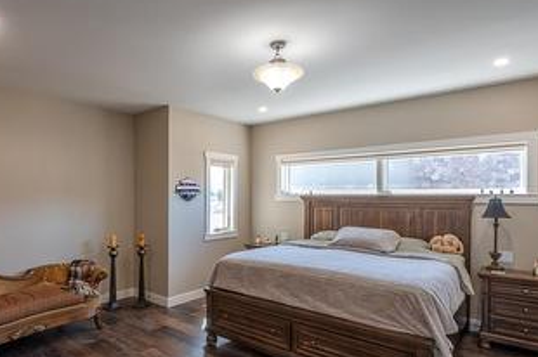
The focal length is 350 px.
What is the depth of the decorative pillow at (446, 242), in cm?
378.6
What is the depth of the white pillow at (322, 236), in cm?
458.2
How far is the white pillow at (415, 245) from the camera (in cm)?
387.5
